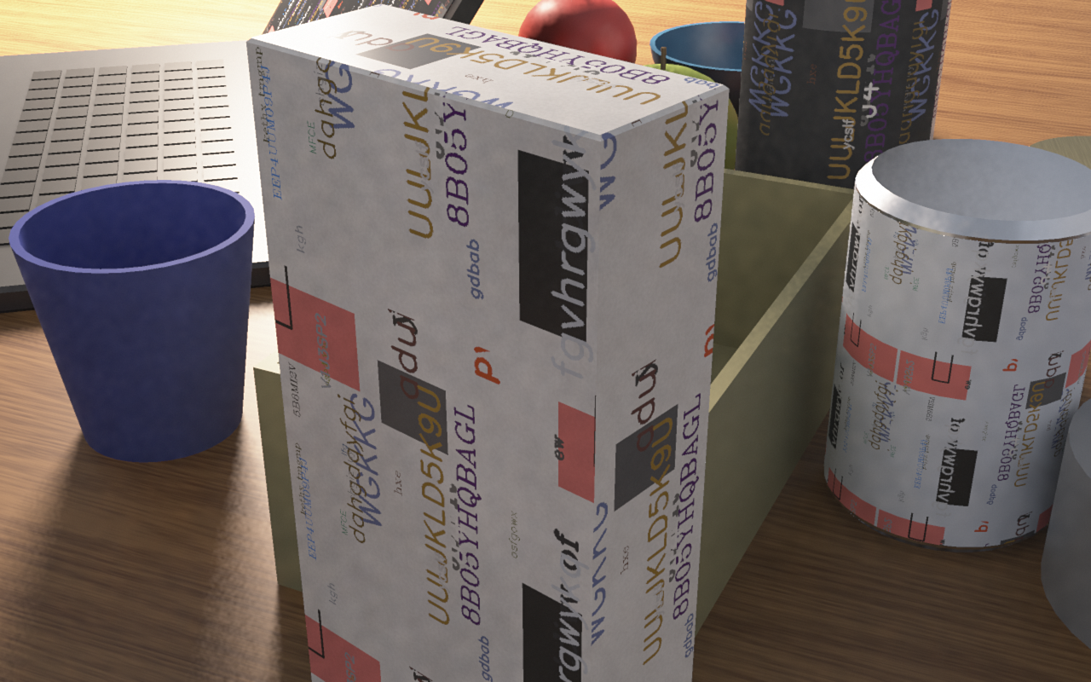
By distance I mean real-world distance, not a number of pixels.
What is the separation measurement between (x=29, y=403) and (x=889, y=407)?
30.6 cm

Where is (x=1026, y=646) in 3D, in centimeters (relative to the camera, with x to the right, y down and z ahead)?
(13.4, 8.5, 38.6)

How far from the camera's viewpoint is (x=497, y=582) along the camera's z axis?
0.961 ft

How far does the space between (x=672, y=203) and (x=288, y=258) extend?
9.3cm

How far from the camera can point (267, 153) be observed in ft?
0.96

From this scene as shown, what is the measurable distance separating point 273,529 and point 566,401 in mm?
171

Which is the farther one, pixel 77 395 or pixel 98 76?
pixel 98 76

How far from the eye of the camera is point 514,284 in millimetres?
256

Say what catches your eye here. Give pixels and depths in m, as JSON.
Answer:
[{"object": "can", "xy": [961, 341], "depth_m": 0.388}]

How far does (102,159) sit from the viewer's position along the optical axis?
2.271ft

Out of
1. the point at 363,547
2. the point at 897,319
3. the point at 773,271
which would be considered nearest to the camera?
the point at 363,547

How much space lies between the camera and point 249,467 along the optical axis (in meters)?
0.47

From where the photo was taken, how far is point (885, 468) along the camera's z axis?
0.42m

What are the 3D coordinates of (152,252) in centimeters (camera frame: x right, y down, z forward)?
(-14.2, -3.2, 49.8)

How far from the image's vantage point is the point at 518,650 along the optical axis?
29.7 cm

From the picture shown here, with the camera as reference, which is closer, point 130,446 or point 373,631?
point 373,631

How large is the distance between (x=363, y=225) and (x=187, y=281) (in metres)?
0.17

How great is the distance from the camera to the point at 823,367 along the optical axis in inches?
18.75
